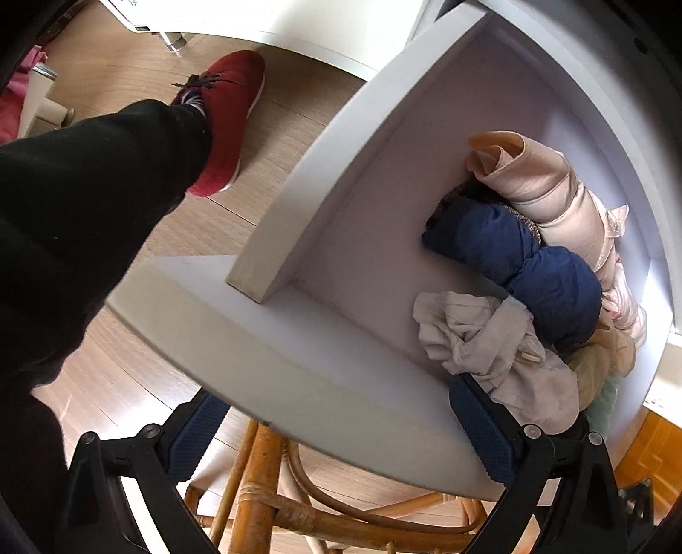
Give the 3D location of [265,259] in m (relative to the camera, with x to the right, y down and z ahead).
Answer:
(-0.032, -0.016, 0.114)

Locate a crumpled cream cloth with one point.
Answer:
[490,341]

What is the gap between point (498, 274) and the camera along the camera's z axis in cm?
13.6

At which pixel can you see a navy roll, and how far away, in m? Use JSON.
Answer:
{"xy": [524, 264], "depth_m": 0.124}

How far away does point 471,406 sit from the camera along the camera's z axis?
3.44 inches

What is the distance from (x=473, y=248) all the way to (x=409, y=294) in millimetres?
69

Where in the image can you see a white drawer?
(299,384)

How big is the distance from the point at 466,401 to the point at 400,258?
4.91 inches

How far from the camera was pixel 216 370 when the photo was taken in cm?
7.3

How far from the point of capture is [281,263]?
114 millimetres

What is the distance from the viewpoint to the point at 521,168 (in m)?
0.10

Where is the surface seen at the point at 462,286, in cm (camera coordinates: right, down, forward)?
(10.0, -0.8, 19.6)

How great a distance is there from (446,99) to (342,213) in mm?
153

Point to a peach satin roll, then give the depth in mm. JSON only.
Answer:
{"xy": [546, 188], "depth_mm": 106}

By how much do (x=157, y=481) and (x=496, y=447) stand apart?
9.8cm

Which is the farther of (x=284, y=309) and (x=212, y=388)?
(x=284, y=309)

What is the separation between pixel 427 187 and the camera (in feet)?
0.62

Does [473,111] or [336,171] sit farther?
[473,111]

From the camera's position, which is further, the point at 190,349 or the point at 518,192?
the point at 518,192

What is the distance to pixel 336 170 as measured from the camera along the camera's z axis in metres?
0.11

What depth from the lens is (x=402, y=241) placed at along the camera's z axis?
0.19m
